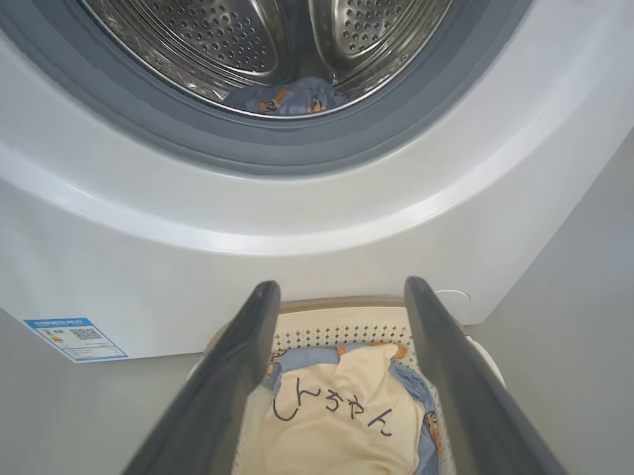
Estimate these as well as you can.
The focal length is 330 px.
- Depth reading at the point at (382, 333), in millimeters?
= 408
- What's the camera depth reading for the point at (314, 243), in millimeters?
= 314
- Depth of the point at (307, 135) from the viewer, in millimeters?
= 259
- Estimate how far from the lens the point at (499, 29) is. Measure in millimeters.
= 189
